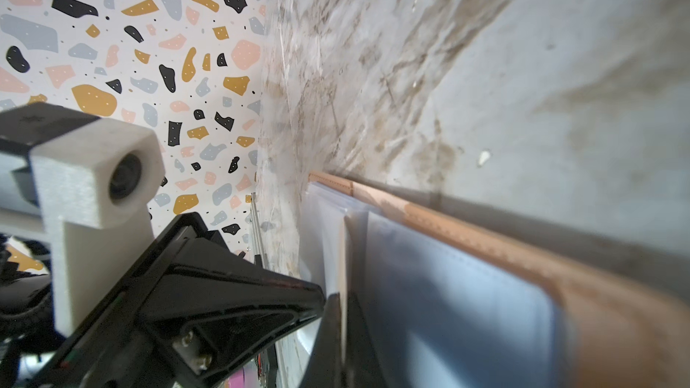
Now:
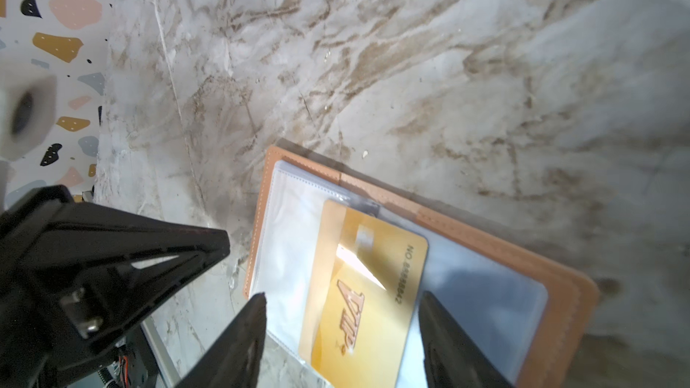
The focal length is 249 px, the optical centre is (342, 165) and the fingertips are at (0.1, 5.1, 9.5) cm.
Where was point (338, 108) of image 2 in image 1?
[434, 80]
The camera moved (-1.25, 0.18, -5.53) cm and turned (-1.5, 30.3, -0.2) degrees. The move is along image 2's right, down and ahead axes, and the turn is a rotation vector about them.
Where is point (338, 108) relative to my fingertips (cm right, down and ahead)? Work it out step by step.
Same point in image 1: (434, 80)
Lens distortion: small
With the camera's turn undone = (434, 80) rotated by (1.5, -30.3, 0.2) degrees = (298, 77)
Disparity in x = 298 − 338 = -40 px
Pixels from centre = 298 − 342 = -44 px
Depth = (focal length × move right − pixels from centre × move ahead) ÷ disparity = (249 × (-1.25) − (-44) × (-5.53)) ÷ (-40) = (-311.25 − 243.32) ÷ (-40) = -554.57 ÷ (-40) = 13.9 cm
Right of the camera ≈ -0.2 cm
Down from the camera ≈ -2.9 cm
Offset = (right, down, depth) − fingertips = (-0.2, -2.9, 13.9) − (0.1, 5.1, 9.5) = (-0.3, -8.0, 4.4) cm
Would the fingertips close on that exact spot? no
